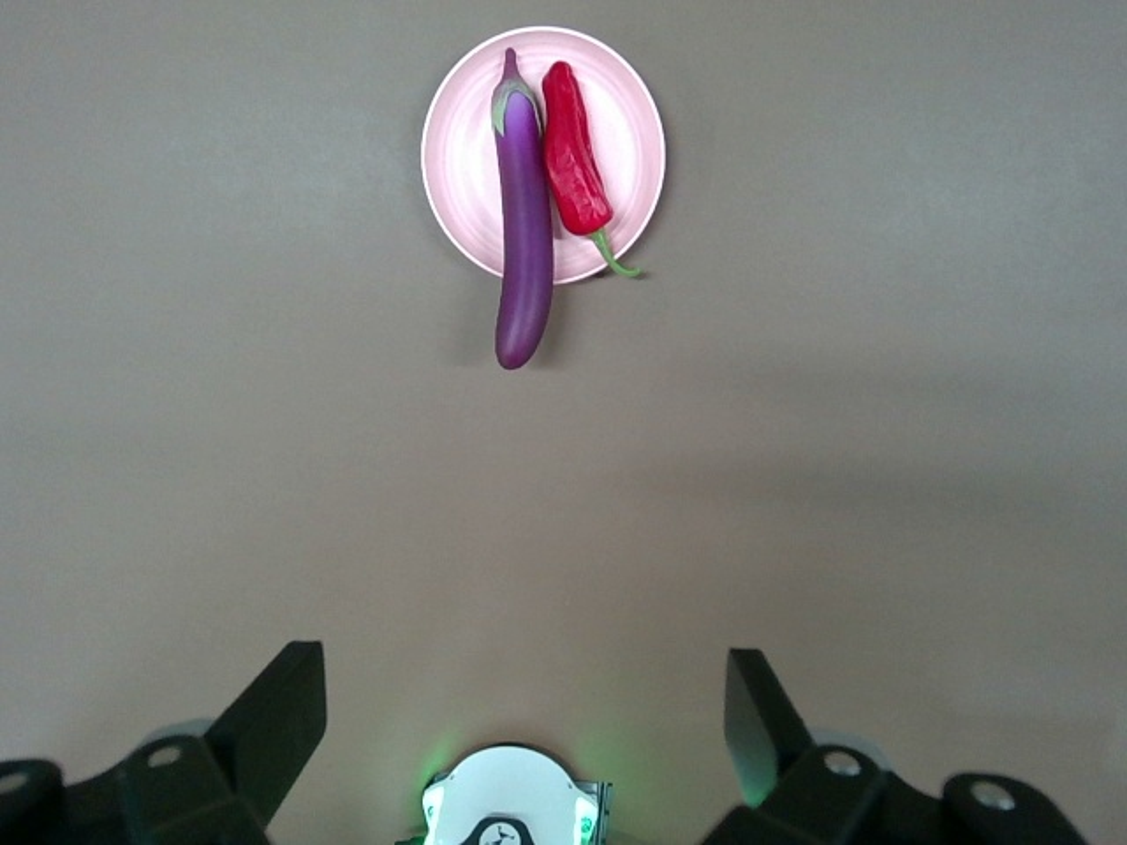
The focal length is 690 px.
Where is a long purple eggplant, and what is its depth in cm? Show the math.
Location: (525, 277)
Endpoints: (521, 76), (525, 361)
Span in the image = sqrt((525 - 521)^2 + (361 - 76)^2) = 285 px
Physical span ≈ 22.6 cm
Depth = focal length * physical span / span in the image = 690 * 22.6 / 285 = 54.7 cm
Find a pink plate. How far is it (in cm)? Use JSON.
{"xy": [627, 139], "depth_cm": 56.2}
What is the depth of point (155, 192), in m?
0.59
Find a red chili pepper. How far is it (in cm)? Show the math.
Location: (569, 157)
Endpoints: (544, 75), (604, 260)
Span in the image = sqrt((604 - 544)^2 + (260 - 75)^2) = 194 px
Physical span ≈ 15.0 cm
Depth = focal length * physical span / span in the image = 690 * 15.0 / 194 = 53.4 cm
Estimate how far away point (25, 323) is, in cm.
62.2
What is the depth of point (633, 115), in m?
0.55
